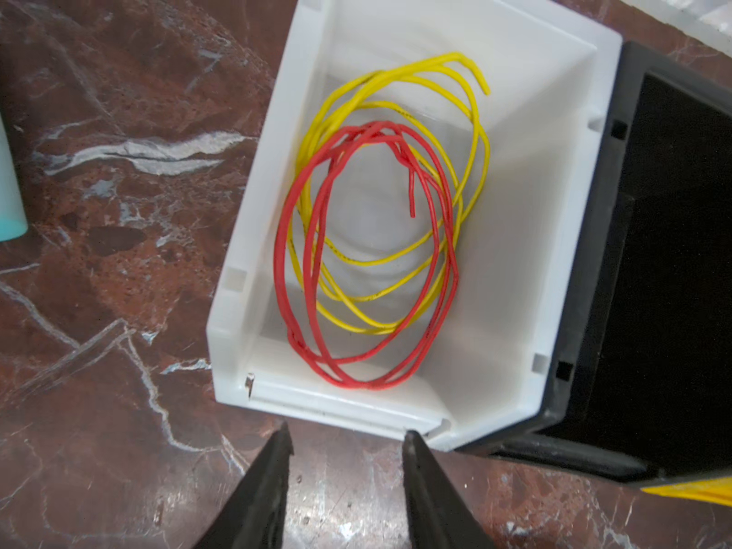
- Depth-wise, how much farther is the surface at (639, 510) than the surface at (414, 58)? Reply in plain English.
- Depth difference is 3.9 inches.
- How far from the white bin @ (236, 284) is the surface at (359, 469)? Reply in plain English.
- 5.7 inches or so.
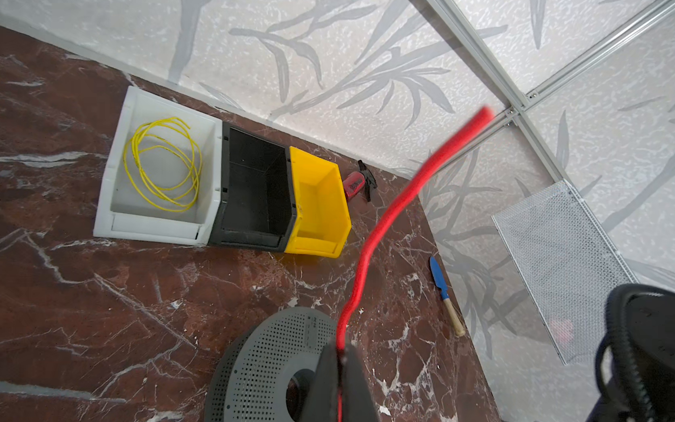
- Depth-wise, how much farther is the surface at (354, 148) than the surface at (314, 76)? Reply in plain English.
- Depth difference is 9.2 inches.
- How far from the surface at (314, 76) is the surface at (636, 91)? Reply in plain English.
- 29.9 inches or so.
